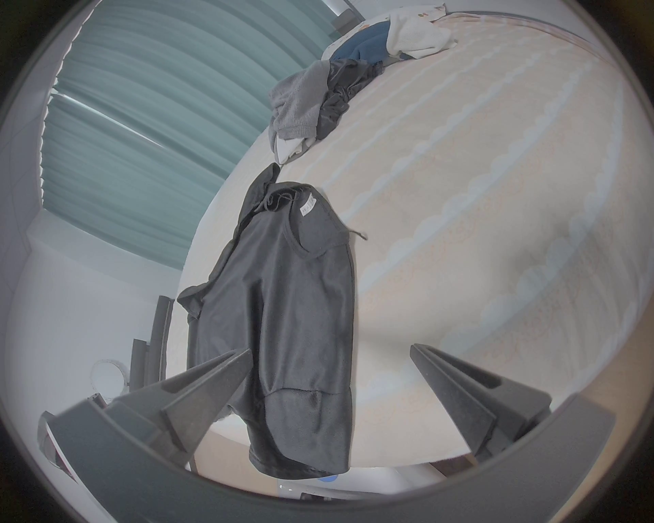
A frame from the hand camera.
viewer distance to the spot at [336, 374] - 12.3 cm
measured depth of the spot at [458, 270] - 9.9 cm
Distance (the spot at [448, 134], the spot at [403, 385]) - 22.6 cm
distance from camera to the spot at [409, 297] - 11.6 cm
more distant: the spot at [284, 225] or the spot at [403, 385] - The spot at [284, 225]
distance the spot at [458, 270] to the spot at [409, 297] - 3.8 cm
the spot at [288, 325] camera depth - 18.1 cm
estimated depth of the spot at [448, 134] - 13.2 cm
